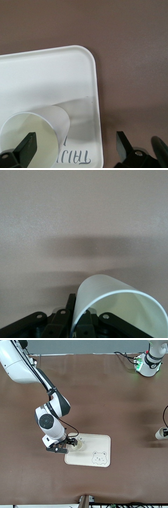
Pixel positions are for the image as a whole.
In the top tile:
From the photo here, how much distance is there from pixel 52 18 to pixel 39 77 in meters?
0.104

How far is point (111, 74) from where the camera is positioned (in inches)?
8.66

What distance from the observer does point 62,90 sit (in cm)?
23.3

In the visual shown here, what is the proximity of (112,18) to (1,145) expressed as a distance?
23.6 cm

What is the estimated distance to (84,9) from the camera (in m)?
0.222

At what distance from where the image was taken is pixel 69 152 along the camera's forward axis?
9.26 inches

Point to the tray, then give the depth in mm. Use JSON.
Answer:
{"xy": [77, 70], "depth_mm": 226}

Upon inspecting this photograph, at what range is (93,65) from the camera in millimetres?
212

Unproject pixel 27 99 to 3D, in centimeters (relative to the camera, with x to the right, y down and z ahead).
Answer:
(-10.3, 2.8, 24.6)

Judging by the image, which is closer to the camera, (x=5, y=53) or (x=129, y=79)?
(x=129, y=79)

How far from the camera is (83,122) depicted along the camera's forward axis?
0.229 meters

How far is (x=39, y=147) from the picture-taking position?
202mm

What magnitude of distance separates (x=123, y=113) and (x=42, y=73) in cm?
15.4

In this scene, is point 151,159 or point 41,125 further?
point 41,125

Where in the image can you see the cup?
[47, 139]

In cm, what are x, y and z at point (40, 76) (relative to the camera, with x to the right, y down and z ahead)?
(-7.7, -1.3, 23.9)

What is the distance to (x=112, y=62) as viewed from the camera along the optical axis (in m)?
0.219

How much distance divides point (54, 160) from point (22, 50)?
189mm

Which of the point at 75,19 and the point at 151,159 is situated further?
the point at 75,19
